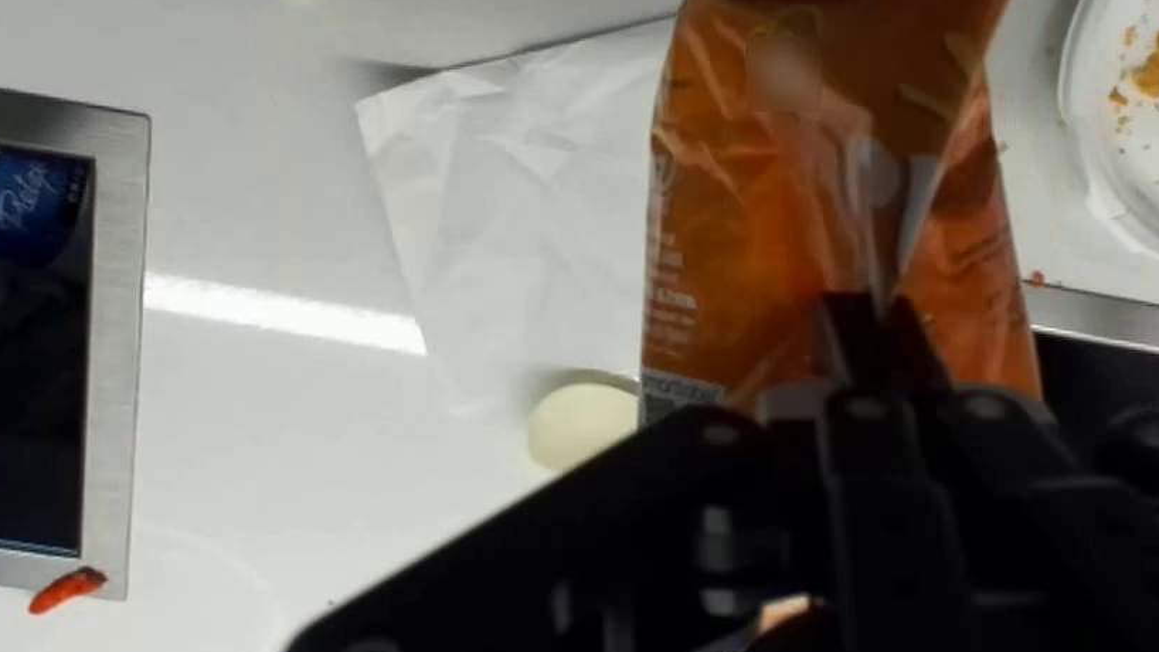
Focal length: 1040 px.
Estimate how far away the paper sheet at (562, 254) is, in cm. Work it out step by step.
Real size ≈ 11.4 cm
Edges: (512, 57), (591, 369)
Size in pixels = √((591 − 512)² + (369 − 57)²) = 322 px
Distance = focal length × real size ÷ size in pixels = 1040 × 11.4 ÷ 322 = 36.8 cm
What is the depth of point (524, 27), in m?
0.345
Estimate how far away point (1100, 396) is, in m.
0.392
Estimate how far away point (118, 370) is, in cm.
37.2
